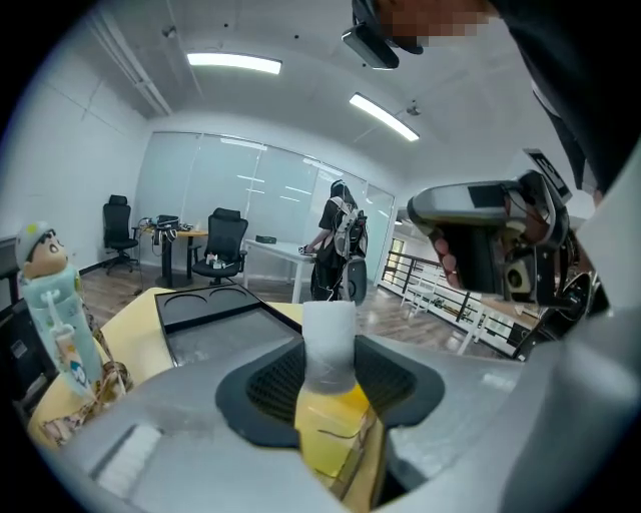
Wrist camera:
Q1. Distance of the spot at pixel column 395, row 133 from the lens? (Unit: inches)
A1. Approx. 99.3 inches

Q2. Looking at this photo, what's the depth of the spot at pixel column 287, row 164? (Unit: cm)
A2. Approx. 221.2 centimetres

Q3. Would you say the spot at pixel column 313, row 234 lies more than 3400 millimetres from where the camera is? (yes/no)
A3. No

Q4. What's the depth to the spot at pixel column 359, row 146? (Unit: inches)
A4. Approx. 100.7 inches

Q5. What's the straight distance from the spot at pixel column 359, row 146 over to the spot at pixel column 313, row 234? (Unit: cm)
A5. Approx. 202.1 centimetres

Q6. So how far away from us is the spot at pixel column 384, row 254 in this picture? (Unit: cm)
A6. Approx. 334.0 centimetres

